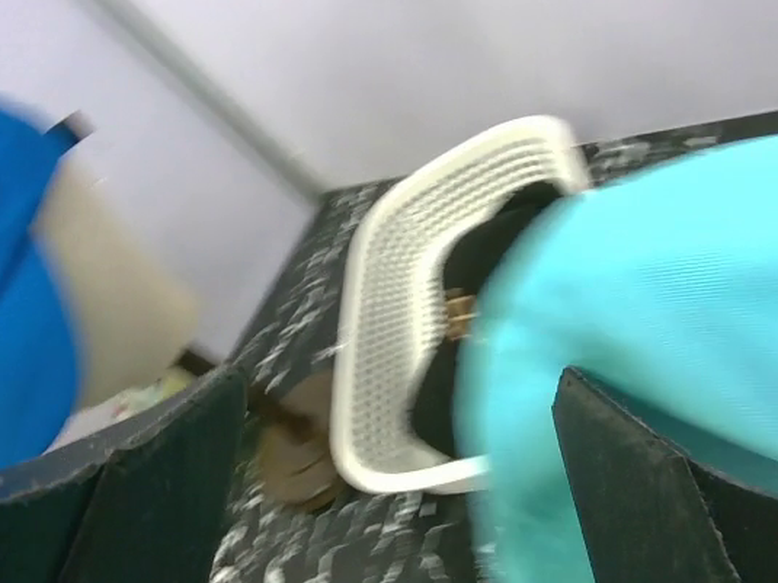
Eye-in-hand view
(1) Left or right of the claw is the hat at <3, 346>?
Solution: left
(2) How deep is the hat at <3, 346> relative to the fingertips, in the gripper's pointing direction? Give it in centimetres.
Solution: Looks like 11.4 centimetres.
